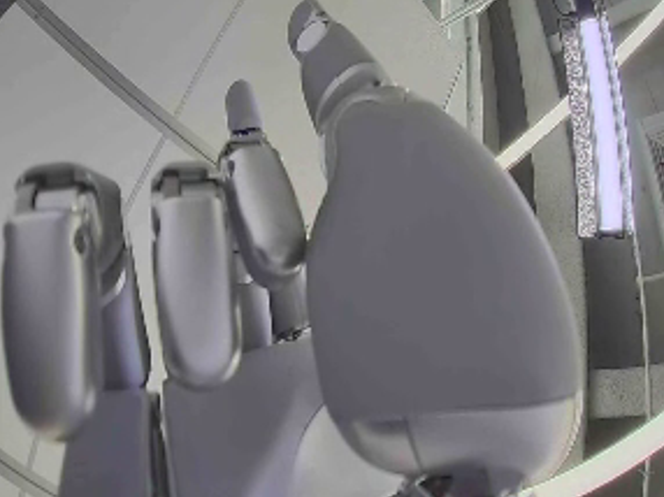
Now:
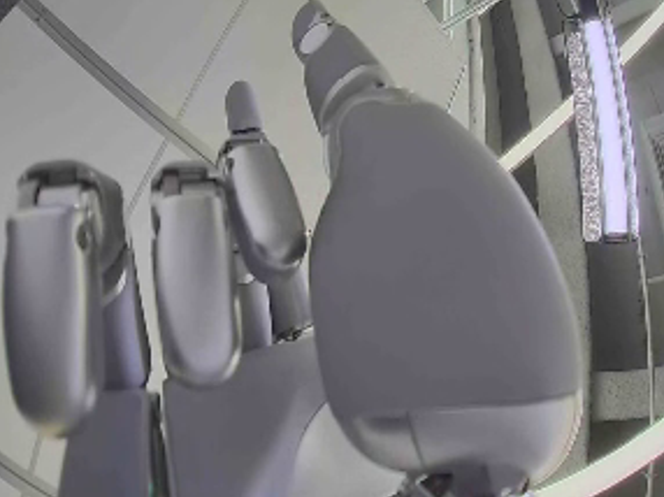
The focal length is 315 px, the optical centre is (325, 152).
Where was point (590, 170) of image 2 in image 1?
[586, 168]
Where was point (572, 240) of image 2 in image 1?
[568, 238]
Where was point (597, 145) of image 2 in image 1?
[593, 142]
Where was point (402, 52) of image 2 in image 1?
[400, 49]
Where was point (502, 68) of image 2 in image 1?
[500, 66]
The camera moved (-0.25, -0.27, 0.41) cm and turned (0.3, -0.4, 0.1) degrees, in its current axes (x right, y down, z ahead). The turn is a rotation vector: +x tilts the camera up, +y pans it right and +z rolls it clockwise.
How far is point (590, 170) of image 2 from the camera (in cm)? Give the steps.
Match in image 1: (586, 168)
Lens distortion: too large to triangulate
Depth by eye ≈ 47.6 cm
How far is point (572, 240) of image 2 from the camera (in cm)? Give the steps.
Match in image 1: (568, 238)
Lens distortion: too large to triangulate
Depth by eye ≈ 175.6 cm
